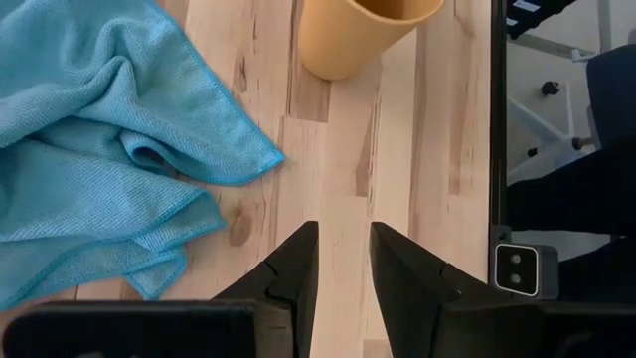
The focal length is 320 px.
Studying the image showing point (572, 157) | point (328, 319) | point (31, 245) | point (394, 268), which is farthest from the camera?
point (572, 157)

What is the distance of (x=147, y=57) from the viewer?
247 millimetres

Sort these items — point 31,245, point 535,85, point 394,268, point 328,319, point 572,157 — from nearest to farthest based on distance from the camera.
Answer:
1. point 394,268
2. point 31,245
3. point 328,319
4. point 572,157
5. point 535,85

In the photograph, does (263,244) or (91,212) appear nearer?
(91,212)

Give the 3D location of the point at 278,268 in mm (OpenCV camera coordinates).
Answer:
(-9, 19, 70)

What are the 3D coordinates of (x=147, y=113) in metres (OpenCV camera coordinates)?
(-0.122, -0.048, 0.227)

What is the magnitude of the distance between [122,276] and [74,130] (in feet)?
0.361

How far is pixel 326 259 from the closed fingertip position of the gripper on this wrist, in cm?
18.4

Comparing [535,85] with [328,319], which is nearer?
[328,319]

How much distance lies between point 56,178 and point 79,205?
0.022m

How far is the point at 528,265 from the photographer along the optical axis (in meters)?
0.289

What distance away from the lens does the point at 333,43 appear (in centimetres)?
23.4

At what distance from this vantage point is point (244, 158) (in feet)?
0.876

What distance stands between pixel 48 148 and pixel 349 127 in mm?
230

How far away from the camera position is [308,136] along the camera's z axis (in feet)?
0.966

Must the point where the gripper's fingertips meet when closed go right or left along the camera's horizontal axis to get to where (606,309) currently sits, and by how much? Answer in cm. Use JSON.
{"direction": "right", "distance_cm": 2.2}

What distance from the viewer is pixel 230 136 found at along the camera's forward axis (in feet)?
0.875

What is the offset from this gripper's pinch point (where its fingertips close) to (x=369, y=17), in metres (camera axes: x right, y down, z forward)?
(0.019, -0.115, 0.078)

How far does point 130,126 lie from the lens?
0.224 m

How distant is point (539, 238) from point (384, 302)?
1.459 meters

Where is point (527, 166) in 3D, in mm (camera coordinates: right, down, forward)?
(854, -63, 1318)

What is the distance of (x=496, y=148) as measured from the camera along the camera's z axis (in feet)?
1.153

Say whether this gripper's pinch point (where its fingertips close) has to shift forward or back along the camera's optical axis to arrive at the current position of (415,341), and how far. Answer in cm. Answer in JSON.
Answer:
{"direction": "back", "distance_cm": 3.9}

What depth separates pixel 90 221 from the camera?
0.690 feet

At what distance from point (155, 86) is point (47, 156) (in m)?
0.088

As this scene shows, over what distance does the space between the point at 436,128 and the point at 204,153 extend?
9.12 inches

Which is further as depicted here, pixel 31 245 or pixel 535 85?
pixel 535 85
